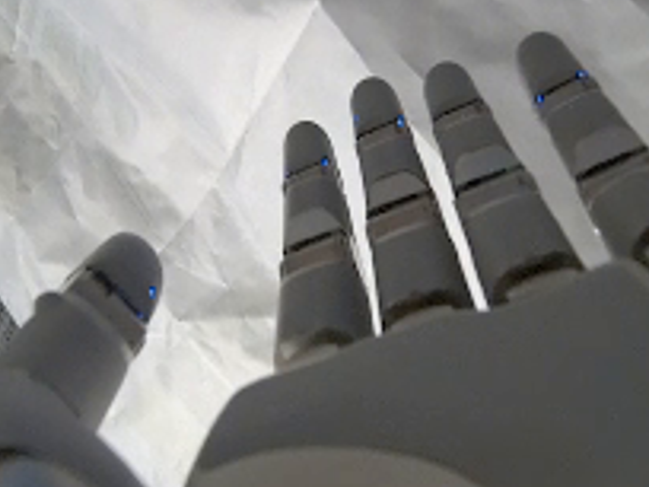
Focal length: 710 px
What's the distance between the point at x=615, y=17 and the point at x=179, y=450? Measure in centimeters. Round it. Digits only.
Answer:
49
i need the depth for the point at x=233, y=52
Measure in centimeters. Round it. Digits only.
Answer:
48
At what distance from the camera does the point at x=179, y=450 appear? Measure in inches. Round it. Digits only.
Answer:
26
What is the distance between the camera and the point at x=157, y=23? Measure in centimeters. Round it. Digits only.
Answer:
51
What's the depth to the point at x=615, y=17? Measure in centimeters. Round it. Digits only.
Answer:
38
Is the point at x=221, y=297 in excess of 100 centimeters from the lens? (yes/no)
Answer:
no
